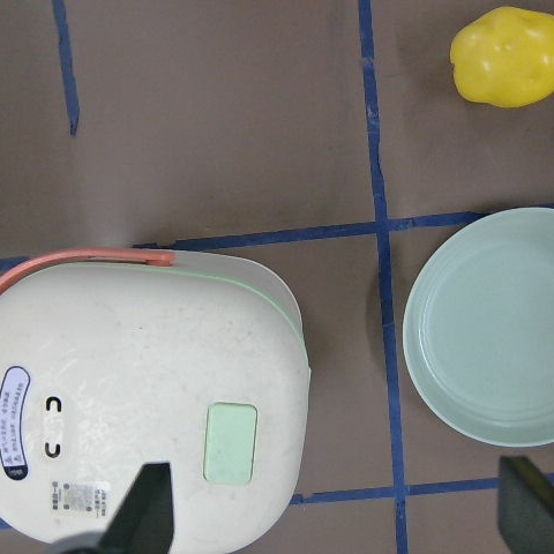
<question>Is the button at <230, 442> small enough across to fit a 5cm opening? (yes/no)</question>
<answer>Yes.</answer>
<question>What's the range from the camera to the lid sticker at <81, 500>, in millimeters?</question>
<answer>It's 290mm away.</answer>
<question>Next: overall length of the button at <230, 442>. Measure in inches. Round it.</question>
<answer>I'd put the button at <230, 442> at 2in.</answer>
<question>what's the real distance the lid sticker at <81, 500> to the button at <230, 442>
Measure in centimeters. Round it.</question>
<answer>Looks like 9cm.</answer>
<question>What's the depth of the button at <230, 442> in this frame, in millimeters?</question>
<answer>The button at <230, 442> sits about 285mm away.</answer>
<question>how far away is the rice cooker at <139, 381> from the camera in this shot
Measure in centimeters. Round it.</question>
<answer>I'd estimate 28cm.</answer>
